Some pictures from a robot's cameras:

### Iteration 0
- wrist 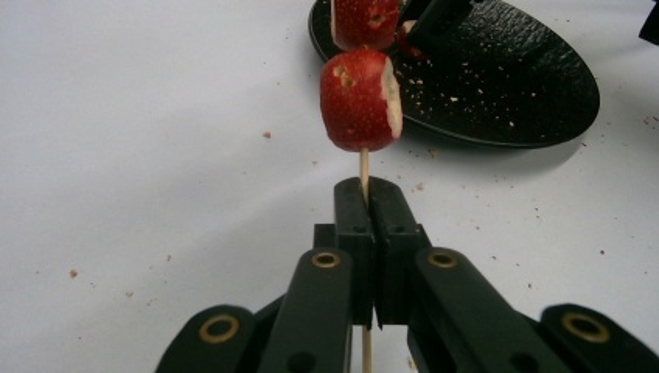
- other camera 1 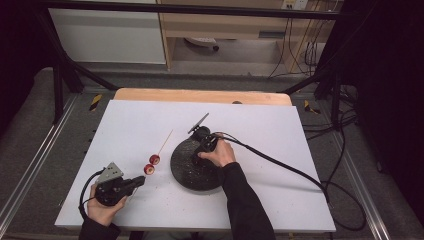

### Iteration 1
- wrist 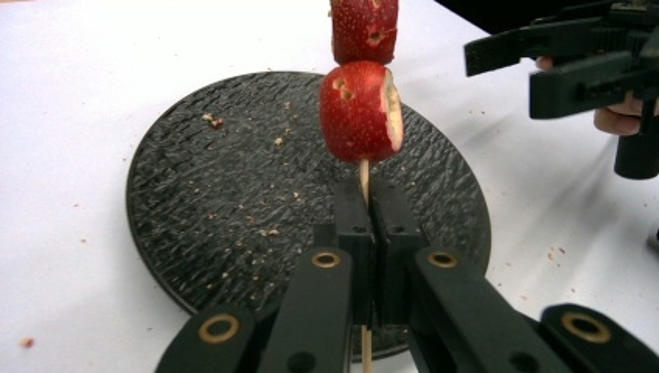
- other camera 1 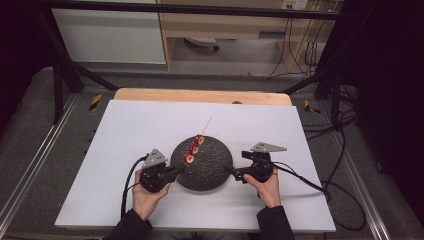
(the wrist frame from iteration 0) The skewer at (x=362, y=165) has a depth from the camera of 0.100 meters.
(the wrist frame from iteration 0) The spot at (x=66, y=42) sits 0.214 meters from the camera.

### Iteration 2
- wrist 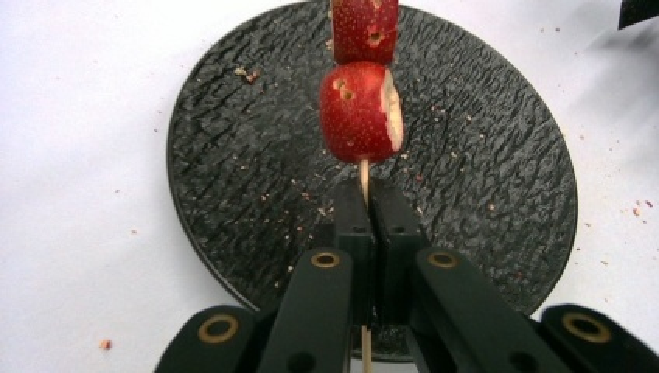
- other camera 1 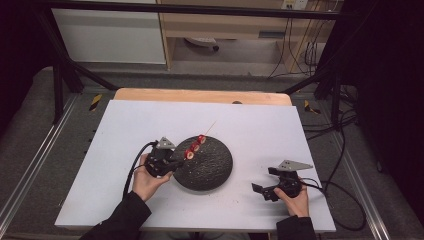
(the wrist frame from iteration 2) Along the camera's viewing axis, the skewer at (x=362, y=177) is 0.101 meters out.
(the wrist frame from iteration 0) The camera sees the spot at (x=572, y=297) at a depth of 0.157 meters.
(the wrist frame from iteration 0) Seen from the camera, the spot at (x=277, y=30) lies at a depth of 0.257 meters.
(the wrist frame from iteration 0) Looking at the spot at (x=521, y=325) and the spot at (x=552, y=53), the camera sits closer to the spot at (x=521, y=325).
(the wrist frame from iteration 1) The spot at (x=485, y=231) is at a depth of 0.199 meters.
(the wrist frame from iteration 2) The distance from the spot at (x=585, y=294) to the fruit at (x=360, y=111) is 0.169 meters.
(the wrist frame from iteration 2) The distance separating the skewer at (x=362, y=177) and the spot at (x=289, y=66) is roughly 0.121 meters.
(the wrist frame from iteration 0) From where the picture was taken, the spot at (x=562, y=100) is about 0.228 meters away.
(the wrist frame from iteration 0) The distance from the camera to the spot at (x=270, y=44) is 0.245 meters.
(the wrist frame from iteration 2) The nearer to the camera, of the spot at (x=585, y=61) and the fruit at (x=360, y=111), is the fruit at (x=360, y=111).
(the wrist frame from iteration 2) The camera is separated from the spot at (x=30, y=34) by 0.197 meters.
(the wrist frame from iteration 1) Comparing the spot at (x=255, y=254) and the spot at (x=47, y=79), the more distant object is the spot at (x=47, y=79).
